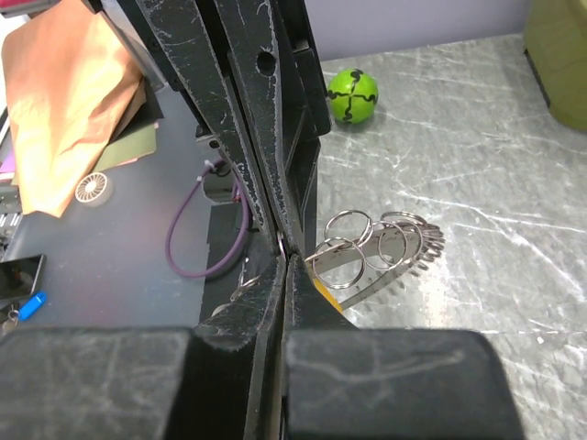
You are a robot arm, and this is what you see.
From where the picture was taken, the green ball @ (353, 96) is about 53.3 cm away.
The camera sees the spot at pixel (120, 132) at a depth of 69.6 cm.
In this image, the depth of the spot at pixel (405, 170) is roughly 53.4 cm.
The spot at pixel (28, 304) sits 54.6 cm from the camera.
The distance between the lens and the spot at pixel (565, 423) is 35.7 cm.
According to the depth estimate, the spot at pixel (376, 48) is 69.7 cm from the camera.
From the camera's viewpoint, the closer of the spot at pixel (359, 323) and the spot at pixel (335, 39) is the spot at pixel (359, 323).
